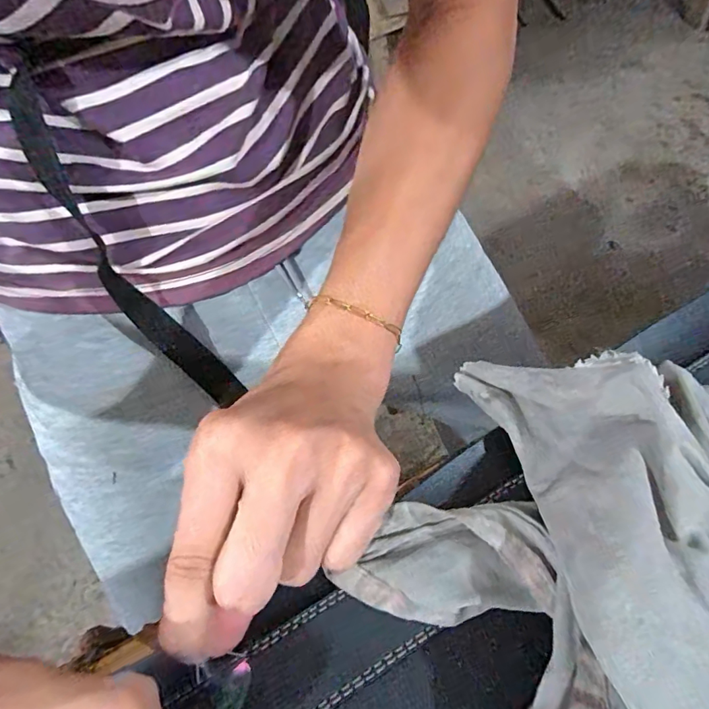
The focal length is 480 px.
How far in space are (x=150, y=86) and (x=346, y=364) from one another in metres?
0.230

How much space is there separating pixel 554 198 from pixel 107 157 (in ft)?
4.855

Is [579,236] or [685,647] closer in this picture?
[685,647]

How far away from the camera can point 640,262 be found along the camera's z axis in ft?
4.469

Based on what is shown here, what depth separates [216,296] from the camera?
378 millimetres

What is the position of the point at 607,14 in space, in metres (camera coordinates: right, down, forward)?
(0.977, -1.286, 1.893)

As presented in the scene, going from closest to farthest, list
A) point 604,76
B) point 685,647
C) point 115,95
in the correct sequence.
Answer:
point 685,647 → point 115,95 → point 604,76

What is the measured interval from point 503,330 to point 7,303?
382 millimetres

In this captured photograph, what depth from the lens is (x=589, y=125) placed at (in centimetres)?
165.0

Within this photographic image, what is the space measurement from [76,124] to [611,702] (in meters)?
0.388

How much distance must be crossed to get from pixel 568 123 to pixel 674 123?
40.0 cm

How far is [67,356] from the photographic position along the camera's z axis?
35.4cm

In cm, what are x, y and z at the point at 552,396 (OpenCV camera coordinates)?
(8.5, 1.9, 19.7)

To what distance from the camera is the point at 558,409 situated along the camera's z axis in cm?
19.4

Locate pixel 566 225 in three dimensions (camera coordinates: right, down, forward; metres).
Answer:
(0.661, -0.390, 1.476)

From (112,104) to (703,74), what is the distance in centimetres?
242.4

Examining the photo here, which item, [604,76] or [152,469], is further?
[604,76]

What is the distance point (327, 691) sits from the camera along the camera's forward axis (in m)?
0.156

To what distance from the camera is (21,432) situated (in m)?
1.126

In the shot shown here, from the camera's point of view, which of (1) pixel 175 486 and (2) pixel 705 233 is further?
(2) pixel 705 233

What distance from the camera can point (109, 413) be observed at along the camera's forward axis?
355mm

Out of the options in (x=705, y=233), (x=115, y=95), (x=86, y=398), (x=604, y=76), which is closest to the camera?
(x=115, y=95)

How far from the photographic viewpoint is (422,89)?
263 millimetres
